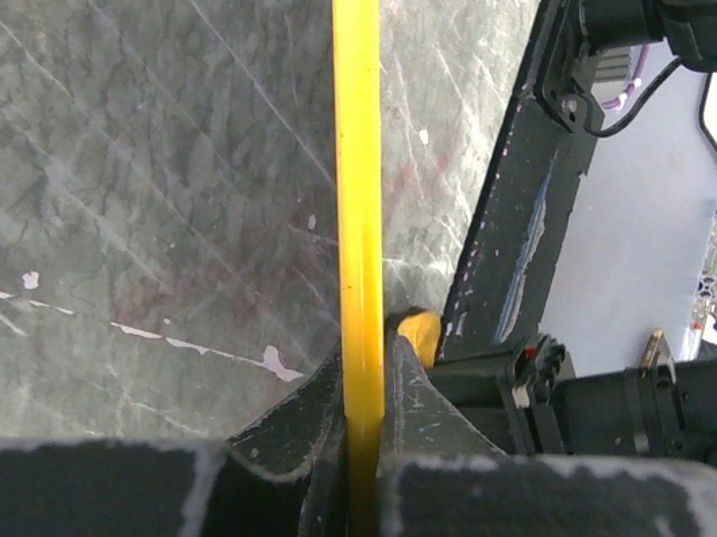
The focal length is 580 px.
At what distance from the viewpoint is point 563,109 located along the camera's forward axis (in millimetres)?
478

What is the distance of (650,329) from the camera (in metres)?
0.68

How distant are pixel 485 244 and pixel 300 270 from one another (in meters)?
0.17

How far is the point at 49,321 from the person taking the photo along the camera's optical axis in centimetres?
25.4

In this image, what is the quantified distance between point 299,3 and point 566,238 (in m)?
0.32

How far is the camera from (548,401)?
279 millimetres

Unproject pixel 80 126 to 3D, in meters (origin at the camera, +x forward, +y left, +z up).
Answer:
(0.254, 0.116, 0.060)

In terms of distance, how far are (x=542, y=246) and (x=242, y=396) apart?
0.962 feet

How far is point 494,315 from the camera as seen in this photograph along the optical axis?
46.3 centimetres

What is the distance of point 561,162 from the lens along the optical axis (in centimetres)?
49.7

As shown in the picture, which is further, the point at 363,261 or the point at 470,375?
the point at 470,375

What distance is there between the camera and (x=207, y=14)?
28.3 centimetres

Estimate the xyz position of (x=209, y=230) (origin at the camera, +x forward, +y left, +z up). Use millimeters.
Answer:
(297, 73, 19)

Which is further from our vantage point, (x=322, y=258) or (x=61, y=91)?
(x=322, y=258)

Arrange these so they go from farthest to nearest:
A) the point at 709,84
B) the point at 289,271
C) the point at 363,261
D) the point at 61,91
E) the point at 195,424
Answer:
the point at 709,84 → the point at 289,271 → the point at 195,424 → the point at 61,91 → the point at 363,261

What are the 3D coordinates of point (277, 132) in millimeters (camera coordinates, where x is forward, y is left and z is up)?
(316, 42, 72)

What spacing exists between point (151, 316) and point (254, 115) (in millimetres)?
113

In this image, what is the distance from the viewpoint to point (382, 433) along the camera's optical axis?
0.278 ft

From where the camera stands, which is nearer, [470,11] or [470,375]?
[470,375]

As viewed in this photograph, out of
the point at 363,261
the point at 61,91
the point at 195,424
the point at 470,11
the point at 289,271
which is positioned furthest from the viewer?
the point at 470,11

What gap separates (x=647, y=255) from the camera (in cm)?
65.0

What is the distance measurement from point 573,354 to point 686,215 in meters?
0.31

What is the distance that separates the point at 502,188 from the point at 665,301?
0.39m
